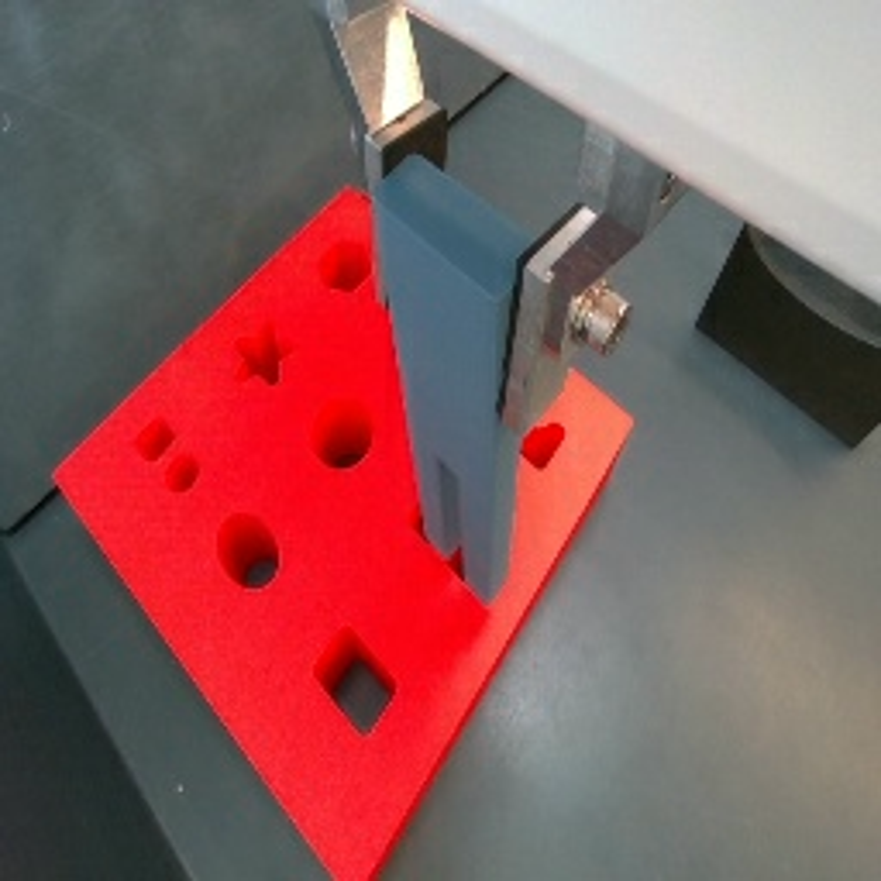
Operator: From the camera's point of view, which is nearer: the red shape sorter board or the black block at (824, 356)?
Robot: The red shape sorter board
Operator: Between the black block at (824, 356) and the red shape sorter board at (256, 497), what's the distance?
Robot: ~14 inches
